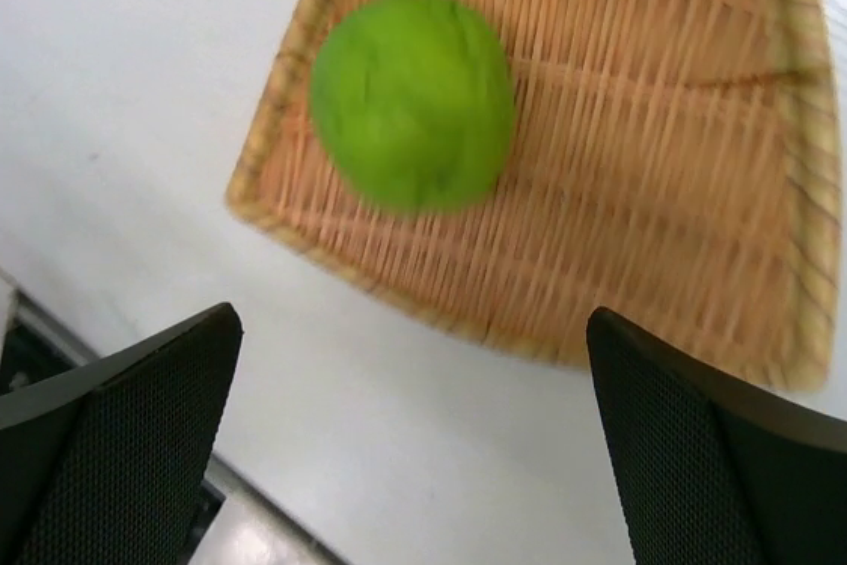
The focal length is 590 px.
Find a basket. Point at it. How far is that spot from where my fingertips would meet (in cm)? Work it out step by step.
Where the fingertips would meet: pixel (412, 314), depth ≈ 14.9 cm
Basket: pixel (807, 180), depth ≈ 17.4 cm
Ahead = object depth − fingertip depth = 17.4 − 14.9 = 2.5 cm
Right of the fingertips ≈ 11.6 cm
Down from the fingertips ≈ -3.7 cm
Straight-line distance = √(ahead² + right² + down²) = √(2.5² + 11.6² + (-3.7)²) = 12.4 cm
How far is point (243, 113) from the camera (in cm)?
28.7
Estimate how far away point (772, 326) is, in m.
0.189
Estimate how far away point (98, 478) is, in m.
0.088
